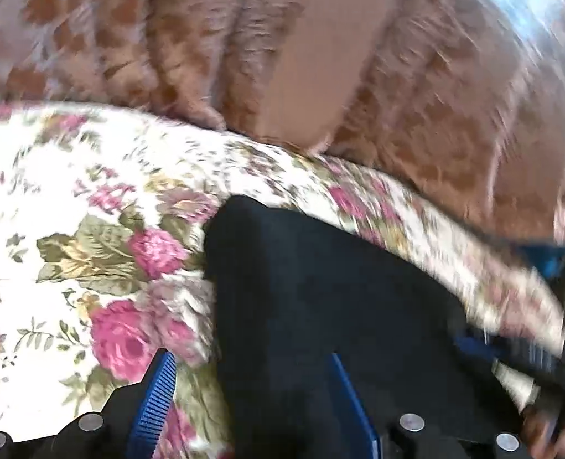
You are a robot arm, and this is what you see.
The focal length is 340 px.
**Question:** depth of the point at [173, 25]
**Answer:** roughly 33.6 cm

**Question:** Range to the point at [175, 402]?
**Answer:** roughly 17.0 cm

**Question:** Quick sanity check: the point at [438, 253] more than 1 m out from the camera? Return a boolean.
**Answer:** false

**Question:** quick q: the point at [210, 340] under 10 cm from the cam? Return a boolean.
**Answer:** false

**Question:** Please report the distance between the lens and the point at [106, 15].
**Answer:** roughly 29.7 cm

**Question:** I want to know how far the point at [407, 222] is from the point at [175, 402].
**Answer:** roughly 47.0 cm

